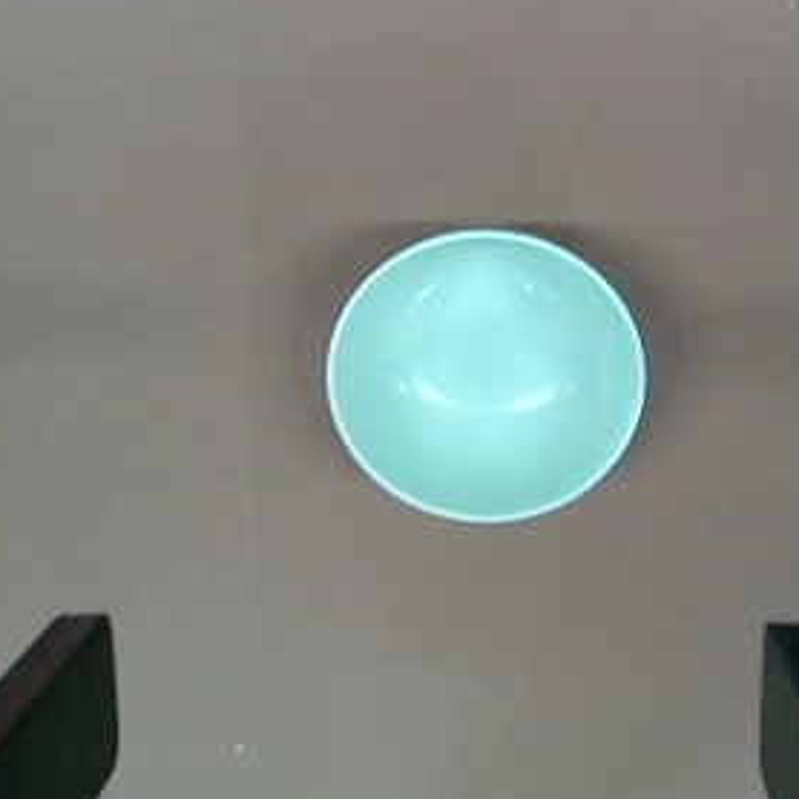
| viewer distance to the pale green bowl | 21 inches. |
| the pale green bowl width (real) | 6 inches. |
